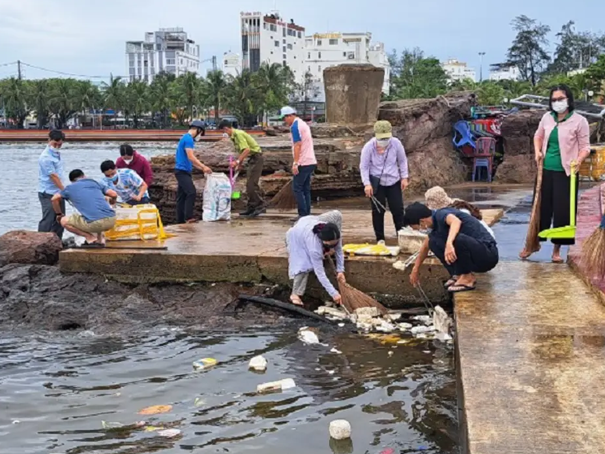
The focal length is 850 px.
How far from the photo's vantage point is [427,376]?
596 cm

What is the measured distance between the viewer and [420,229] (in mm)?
7709

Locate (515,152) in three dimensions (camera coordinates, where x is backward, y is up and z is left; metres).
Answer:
(-19.73, 1.72, -4.90)

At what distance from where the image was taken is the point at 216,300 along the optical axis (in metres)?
8.26

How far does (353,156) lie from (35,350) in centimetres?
943

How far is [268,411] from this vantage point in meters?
5.32

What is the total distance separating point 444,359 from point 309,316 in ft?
5.51

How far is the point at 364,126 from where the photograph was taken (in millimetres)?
16862

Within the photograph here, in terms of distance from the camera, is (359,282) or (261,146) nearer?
(359,282)

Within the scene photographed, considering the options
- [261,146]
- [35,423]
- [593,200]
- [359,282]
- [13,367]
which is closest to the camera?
[35,423]

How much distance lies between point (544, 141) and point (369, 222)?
4.38 m

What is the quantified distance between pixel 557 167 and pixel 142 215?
4.49m

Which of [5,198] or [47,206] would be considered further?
[5,198]

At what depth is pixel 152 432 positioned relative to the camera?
4.99m

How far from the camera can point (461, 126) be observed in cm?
1900

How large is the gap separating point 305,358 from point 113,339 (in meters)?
1.85

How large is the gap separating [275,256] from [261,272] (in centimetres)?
22

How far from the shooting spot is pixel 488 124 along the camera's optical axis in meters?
19.6

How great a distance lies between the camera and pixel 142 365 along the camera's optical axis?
257 inches

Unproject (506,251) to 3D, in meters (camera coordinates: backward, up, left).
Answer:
(-8.74, -0.25, -2.08)

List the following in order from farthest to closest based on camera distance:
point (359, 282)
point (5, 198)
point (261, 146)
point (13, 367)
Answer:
point (5, 198) → point (261, 146) → point (359, 282) → point (13, 367)

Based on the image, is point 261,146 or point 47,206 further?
point 261,146

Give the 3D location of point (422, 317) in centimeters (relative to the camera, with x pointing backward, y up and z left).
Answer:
(-753, -79, -106)
